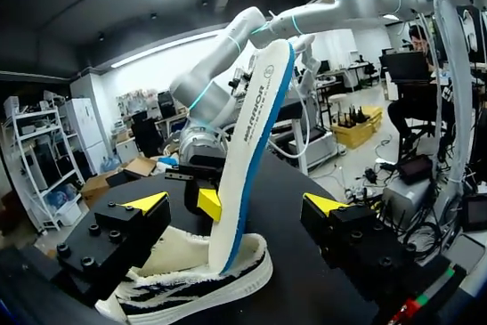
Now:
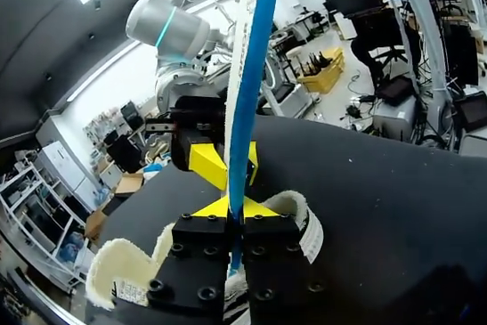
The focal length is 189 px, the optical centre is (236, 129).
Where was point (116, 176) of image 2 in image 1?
[131, 153]
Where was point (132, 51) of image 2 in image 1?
[187, 44]
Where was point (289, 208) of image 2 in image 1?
[253, 247]
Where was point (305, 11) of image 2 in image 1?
[361, 59]
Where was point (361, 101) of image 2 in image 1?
[382, 168]
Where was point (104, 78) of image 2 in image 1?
[153, 60]
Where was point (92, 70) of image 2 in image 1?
[143, 48]
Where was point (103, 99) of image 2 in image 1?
[145, 77]
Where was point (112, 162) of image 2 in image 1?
[132, 138]
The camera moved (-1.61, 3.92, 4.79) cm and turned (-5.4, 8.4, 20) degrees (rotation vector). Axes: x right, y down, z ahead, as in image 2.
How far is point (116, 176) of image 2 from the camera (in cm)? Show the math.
Match in image 1: (131, 153)
Lens distortion: too large to triangulate
Depth by eye ≈ 314.4 cm
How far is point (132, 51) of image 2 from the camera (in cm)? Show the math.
Match in image 1: (187, 44)
Lens distortion: too large to triangulate
Depth by eye ≈ 387.9 cm
